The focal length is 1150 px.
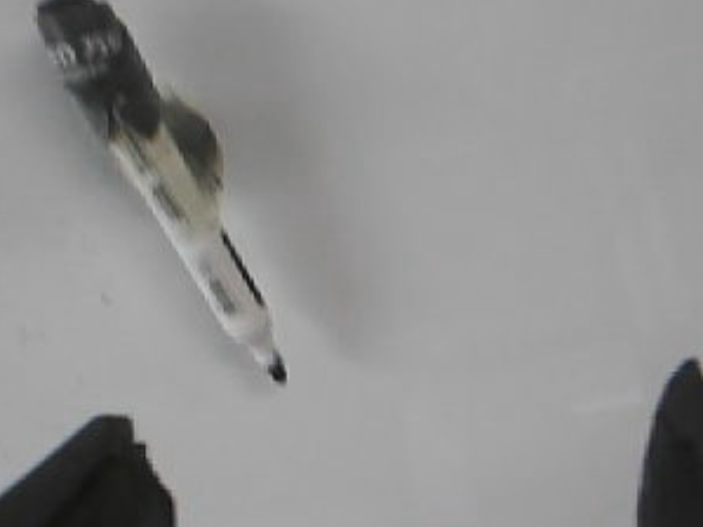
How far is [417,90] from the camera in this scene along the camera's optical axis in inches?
13.47

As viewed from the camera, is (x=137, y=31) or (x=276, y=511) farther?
(x=276, y=511)

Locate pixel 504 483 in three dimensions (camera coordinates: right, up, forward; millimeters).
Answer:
(54, -78, 407)

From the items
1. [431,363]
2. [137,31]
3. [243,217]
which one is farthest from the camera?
[431,363]

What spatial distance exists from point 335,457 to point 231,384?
0.046 metres

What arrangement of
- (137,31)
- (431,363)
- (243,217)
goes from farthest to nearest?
(431,363), (243,217), (137,31)

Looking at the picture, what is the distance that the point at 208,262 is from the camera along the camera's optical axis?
331 mm

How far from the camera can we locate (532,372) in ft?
1.276

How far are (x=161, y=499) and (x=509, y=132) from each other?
0.820 ft

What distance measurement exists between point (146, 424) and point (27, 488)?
28.1cm

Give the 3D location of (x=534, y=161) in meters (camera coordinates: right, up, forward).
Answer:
(0.057, 0.032, 0.357)

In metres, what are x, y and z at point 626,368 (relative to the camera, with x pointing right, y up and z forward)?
(0.095, -0.036, 0.394)

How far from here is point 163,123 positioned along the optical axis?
1.025 ft

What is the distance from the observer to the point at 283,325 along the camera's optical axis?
36.9cm

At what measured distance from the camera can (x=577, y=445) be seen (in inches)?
15.93

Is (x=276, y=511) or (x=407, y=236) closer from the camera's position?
(x=407, y=236)

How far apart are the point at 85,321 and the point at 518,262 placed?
137 mm

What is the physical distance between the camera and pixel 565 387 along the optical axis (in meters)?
0.393

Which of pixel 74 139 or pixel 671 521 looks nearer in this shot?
pixel 671 521

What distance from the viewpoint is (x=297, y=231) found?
1.169 feet

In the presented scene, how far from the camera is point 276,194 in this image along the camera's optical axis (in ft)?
1.148

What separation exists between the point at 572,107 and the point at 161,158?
127mm

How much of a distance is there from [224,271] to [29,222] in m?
0.060
